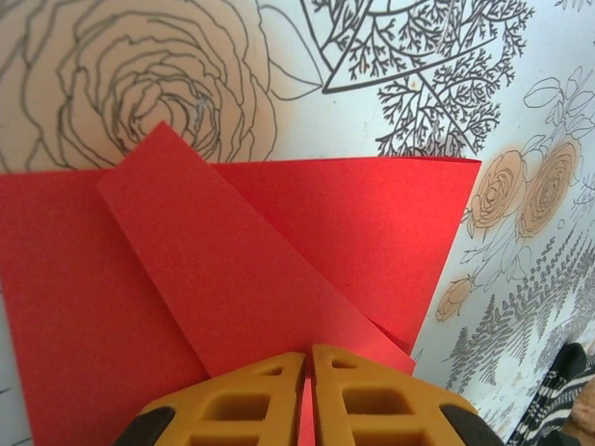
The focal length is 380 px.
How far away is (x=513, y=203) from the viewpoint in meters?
0.129

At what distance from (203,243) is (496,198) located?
0.098 m

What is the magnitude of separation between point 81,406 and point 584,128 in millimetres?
174

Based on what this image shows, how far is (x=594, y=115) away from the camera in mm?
139

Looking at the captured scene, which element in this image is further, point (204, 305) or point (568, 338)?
point (568, 338)

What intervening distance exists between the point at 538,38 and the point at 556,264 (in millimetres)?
134

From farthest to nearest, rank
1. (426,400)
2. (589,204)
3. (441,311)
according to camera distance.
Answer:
(589,204)
(441,311)
(426,400)

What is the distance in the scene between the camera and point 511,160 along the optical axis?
115mm

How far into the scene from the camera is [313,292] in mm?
80

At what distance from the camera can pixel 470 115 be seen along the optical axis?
0.093 metres

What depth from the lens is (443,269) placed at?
0.111m

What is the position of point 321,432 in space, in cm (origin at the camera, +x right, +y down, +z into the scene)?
(0.3, 3.1, 5.6)

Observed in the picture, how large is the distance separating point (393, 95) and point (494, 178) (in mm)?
57

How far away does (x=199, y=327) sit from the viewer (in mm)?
67

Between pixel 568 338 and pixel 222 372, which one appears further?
pixel 568 338

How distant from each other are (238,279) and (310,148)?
0.088 feet

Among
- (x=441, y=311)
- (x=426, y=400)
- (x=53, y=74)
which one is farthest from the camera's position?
(x=441, y=311)

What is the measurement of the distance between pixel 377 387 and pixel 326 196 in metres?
0.037

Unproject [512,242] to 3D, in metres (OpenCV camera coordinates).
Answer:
(0.082, 0.007, 0.143)

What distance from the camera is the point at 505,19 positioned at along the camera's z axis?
86 millimetres

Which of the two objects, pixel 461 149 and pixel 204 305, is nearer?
pixel 204 305

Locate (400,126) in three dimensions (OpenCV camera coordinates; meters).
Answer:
(0.022, -0.020, 0.079)

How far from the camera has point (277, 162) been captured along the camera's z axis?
6.5 centimetres
